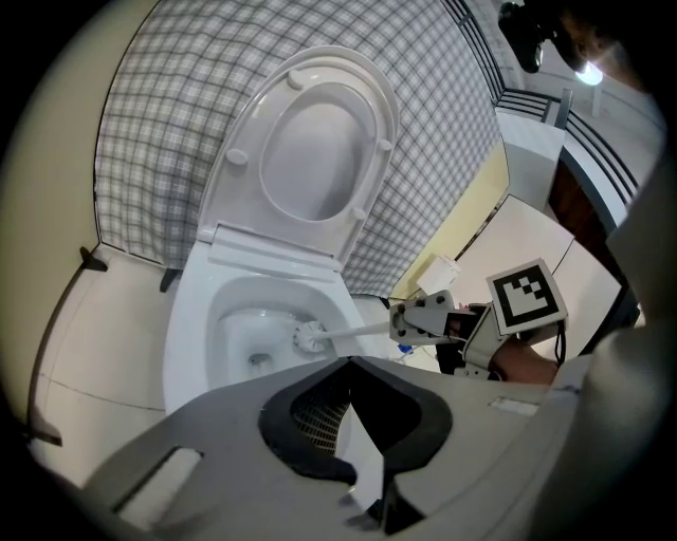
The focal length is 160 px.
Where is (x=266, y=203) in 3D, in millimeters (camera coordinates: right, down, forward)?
(-153, -141, 293)

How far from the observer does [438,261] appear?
115.9 cm

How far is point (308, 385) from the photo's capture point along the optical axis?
0.207ft

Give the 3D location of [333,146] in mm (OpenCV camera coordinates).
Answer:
(-19, -313, 336)

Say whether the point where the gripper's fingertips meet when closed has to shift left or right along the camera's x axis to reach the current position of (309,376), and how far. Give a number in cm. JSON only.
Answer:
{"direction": "left", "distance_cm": 2.4}

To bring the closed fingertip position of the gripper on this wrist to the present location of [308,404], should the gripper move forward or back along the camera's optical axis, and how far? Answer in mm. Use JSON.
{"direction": "back", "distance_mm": 52}

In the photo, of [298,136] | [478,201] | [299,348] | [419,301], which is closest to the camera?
[419,301]

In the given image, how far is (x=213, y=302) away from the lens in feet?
0.681

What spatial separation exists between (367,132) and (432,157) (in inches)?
23.69

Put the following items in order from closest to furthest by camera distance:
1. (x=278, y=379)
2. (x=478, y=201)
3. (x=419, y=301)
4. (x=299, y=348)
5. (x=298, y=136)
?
(x=278, y=379), (x=419, y=301), (x=298, y=136), (x=299, y=348), (x=478, y=201)

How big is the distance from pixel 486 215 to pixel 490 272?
59.8cm

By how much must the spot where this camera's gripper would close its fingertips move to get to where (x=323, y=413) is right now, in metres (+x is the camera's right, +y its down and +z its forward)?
(-0.018, 0.021, -0.042)

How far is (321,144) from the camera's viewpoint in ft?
1.054

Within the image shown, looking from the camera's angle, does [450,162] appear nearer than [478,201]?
Yes

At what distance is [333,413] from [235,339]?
13.99 inches

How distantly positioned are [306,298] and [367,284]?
2.741 ft

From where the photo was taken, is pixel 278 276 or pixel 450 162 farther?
pixel 450 162

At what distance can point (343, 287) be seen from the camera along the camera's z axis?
17.22 inches

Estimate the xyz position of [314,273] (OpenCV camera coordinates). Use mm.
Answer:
(-67, 2, 397)

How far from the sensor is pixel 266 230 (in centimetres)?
33.3

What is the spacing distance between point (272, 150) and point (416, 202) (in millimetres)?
813

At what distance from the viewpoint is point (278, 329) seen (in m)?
0.407

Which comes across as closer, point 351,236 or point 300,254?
point 300,254

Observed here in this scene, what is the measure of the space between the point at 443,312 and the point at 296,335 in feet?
1.192

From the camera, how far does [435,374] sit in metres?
0.065

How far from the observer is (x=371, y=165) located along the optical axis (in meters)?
0.343

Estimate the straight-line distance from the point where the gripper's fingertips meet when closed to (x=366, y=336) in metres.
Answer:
0.240
